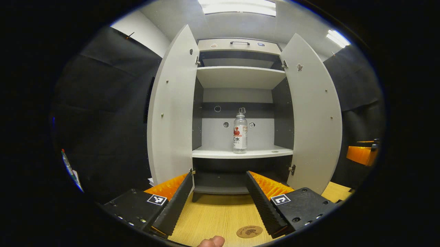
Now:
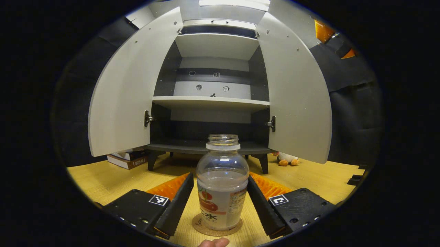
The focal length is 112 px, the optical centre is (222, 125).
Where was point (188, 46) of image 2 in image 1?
[210, 78]
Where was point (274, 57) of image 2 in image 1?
[303, 108]
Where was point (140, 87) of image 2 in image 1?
[182, 157]
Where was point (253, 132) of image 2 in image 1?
[276, 165]
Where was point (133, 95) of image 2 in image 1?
[179, 168]
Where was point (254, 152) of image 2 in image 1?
hidden
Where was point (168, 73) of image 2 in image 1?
[195, 117]
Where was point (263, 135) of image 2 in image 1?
[284, 172]
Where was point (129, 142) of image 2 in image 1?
hidden
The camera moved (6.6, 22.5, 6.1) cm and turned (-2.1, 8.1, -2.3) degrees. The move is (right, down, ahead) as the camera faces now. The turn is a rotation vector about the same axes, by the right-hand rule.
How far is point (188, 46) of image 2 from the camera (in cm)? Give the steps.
Match in image 1: (210, 78)
Lens distortion: too large to triangulate
Depth by eye: about 47.1 cm
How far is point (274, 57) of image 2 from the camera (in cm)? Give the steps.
Match in image 1: (303, 108)
Lens distortion: too large to triangulate
Depth by eye: about 31.7 cm
